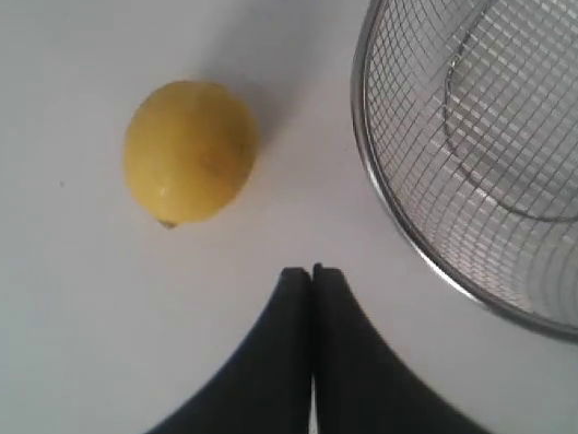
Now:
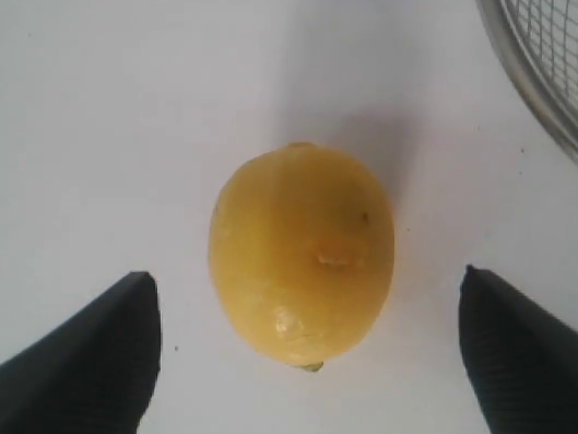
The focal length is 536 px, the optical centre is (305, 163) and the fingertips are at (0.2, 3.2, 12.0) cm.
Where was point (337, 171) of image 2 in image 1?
[236, 111]
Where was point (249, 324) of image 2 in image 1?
[143, 181]
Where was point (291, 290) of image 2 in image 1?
[181, 170]
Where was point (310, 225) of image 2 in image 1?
[208, 137]
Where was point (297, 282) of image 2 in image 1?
[186, 167]
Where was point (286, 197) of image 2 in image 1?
[199, 114]
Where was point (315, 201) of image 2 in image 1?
[216, 124]
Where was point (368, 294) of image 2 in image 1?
[224, 191]
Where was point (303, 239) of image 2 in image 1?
[201, 144]
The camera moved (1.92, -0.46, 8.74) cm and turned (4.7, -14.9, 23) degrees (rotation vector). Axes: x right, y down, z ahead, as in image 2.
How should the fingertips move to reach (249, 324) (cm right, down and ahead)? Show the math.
Same point in image 1: (143, 181)
Lens distortion: small
Corrected for the turn = (143, 181) rotated by (-4.7, 14.9, -23) degrees = (310, 256)
Shift in y = 256 - 324 = -68 px
Pixels from centre = 256 - 163 = 93 px
Depth = (focal length × move down - pixels from centre × move ahead) / shift = (536 × (-0.46) - 93 × 8.74) / (-68) = (-246.56 - 812.82) / (-68) = -1059.38 / (-68) = 15.6 cm
Right of the camera = (x - centre x) × depth / focal length = (249 - 305) × 15.6 / 536 = -1.6 cm
Down from the camera = (y - centre y) × depth / focal length = (324 - 163) × 15.6 / 536 = 4.7 cm
From the fingertips = (right, down, depth) - fingertips = (-1.6, 4.7, 15.6) - (0.2, 3.2, 12.0) = (-1.8, 1.5, 3.6) cm
Would the fingertips close on that exact spot? no
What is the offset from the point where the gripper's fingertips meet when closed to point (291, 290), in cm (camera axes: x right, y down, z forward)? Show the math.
Same point in image 1: (181, 170)
Lens distortion: small
Corrected for the turn = (181, 170) rotated by (-4.7, 14.9, -23) degrees = (340, 232)
Shift in y = 232 - 290 = -58 px
Pixels from centre = 232 - 163 = 69 px
Depth = (focal length × move down - pixels from centre × move ahead) / shift = (536 × (-0.46) - 69 × 8.74) / (-58) = (-246.56 - 603.06) / (-58) = -849.62 / (-58) = 14.6 cm
Right of the camera = (x - centre x) × depth / focal length = (291 - 305) × 14.6 / 536 = -0.4 cm
Down from the camera = (y - centre y) × depth / focal length = (290 - 163) × 14.6 / 536 = 3.5 cm
From the fingertips = (right, down, depth) - fingertips = (-0.4, 3.5, 14.6) - (0.2, 3.2, 12.0) = (-0.6, 0.3, 2.6) cm
Would the fingertips close on that exact spot? no
